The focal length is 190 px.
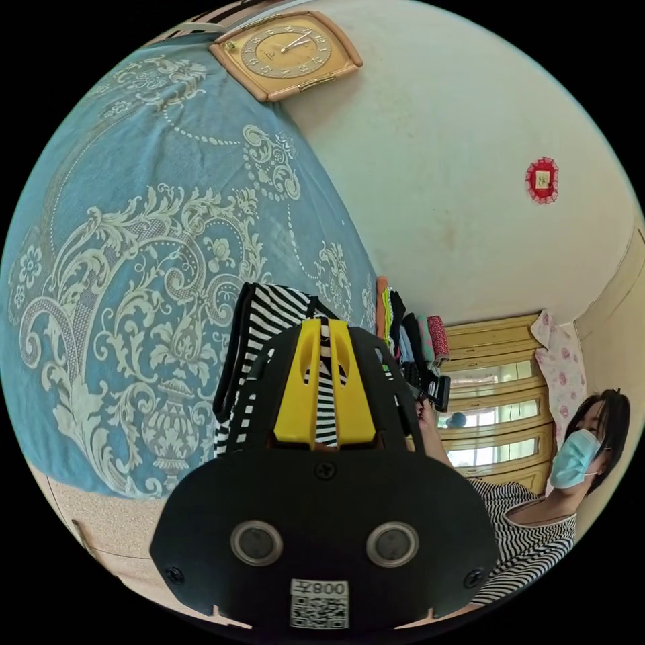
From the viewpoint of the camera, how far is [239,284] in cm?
28.4

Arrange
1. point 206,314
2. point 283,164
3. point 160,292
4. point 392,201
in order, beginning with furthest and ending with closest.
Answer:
1. point 392,201
2. point 283,164
3. point 206,314
4. point 160,292

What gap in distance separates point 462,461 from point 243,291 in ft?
7.27

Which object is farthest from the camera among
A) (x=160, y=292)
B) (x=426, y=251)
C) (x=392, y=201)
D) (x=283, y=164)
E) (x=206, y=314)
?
(x=426, y=251)

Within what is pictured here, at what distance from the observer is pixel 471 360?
1.53m

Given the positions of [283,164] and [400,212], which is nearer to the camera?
[283,164]

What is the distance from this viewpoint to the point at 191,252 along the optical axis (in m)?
0.21

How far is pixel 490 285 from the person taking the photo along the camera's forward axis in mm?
1172

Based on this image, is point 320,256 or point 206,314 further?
point 320,256

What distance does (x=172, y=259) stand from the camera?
18.3 cm

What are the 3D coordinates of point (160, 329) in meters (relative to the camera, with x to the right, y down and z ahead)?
(-0.188, 0.001, 0.169)

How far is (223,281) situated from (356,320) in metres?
0.59

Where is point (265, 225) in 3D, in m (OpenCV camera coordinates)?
(-0.122, -0.212, 0.347)

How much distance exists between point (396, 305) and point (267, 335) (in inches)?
39.01

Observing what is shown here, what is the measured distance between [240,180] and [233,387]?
37.3 cm

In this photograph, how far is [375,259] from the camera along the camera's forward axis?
3.723 ft

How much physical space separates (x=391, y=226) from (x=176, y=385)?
1.09m

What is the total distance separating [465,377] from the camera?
1.52 m

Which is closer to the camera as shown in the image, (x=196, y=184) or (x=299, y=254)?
(x=196, y=184)

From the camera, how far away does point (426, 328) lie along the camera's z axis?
1.40 meters

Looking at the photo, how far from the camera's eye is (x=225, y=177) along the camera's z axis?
24.8 cm

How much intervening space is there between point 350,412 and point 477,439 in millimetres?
2113

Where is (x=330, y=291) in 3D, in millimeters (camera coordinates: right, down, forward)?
(17, -113, 583)
